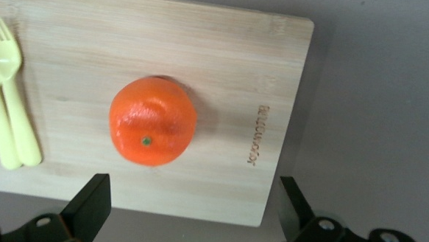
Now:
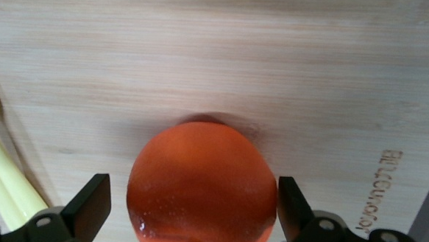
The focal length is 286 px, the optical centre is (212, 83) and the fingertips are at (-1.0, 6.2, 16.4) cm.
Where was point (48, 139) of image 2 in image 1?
[51, 89]
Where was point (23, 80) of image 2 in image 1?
[44, 45]
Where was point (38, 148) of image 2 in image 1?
[42, 96]
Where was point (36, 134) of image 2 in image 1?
[43, 85]
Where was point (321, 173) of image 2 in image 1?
[226, 120]
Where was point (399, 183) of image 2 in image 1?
[270, 128]
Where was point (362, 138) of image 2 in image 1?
[247, 97]
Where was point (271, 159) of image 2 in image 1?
[197, 109]
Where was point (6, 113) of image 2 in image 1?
[26, 68]
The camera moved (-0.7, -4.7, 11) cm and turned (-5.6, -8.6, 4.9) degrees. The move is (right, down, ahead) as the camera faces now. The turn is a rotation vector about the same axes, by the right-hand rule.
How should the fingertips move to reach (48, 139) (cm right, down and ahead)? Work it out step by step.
Match in image 1: (51, 89)
Lens distortion: small
Without the rotation = (51, 89) rotated by (5.6, 8.6, -4.9) degrees = (103, 73)
Disparity in y = 73 − 139 = -66 px
Pixels from centre = 73 − 83 = -10 px
Depth = (focal length × move down − pixels from centre × move ahead) ÷ disparity = (286 × (-4.7) − (-10) × 11) ÷ (-66) = (-1344.2 − (-110)) ÷ (-66) = -1234.2 ÷ (-66) = 18.7 cm
Right of the camera = (x − centre x) × depth ÷ focal length = (48 − 212) × 18.7 ÷ 286 = -10.7 cm
Down from the camera = (y − centre y) × depth ÷ focal length = (139 − 83) × 18.7 ÷ 286 = 3.7 cm
From the fingertips = (right, down, depth) − fingertips = (-10.7, 3.7, 18.7) − (-1.0, 6.2, 16.4) = (-9.7, -2.5, 2.3) cm
If I closed now, would that point be between the fingertips? no
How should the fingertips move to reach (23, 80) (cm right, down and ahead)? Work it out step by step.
Match in image 1: (44, 45)
Lens distortion: small
Without the rotation = (44, 45) rotated by (5.6, 8.6, -4.9) degrees = (92, 32)
Disparity in x = 92 − 23 = 69 px
Pixels from centre = 92 − 212 = -120 px
Depth = (focal length × move right − pixels from centre × move ahead) ÷ disparity = (286 × (-0.7) − (-120) × 11) ÷ 69 = (-200.2 − (-1320)) ÷ 69 = 1119.8 ÷ 69 = 16.2 cm
Right of the camera ≈ -10.9 cm
Down from the camera ≈ -0.2 cm
From the fingertips = (right, down, depth) − fingertips = (-10.9, -0.2, 16.2) − (-1.0, 6.2, 16.4) = (-9.9, -6.4, -0.2) cm
If I closed now, would that point be between the fingertips? no
